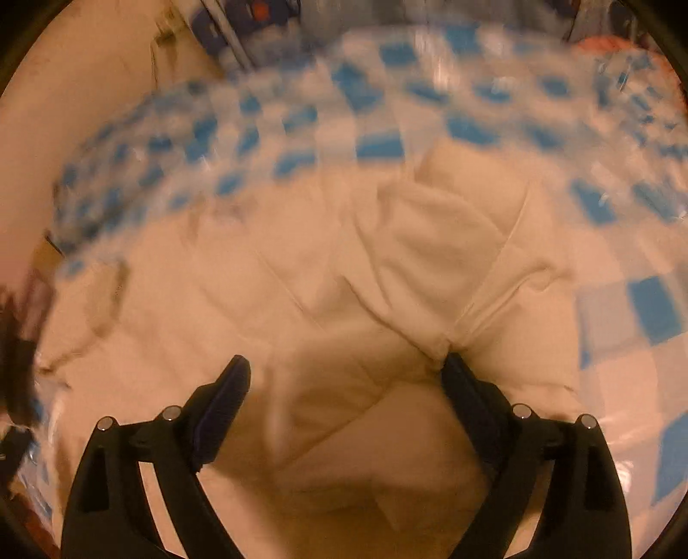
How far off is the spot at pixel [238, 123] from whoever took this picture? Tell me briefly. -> 15.8 inches or so.
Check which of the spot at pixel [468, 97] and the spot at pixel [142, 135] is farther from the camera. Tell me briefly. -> the spot at pixel [142, 135]
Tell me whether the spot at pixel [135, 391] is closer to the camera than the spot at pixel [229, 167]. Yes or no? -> yes
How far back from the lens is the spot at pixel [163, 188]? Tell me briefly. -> Around 15.2 inches.
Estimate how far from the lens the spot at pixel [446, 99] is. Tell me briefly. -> That's 10.4 inches.
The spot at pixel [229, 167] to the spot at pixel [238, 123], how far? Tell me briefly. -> About 4.8 inches, straight-line.
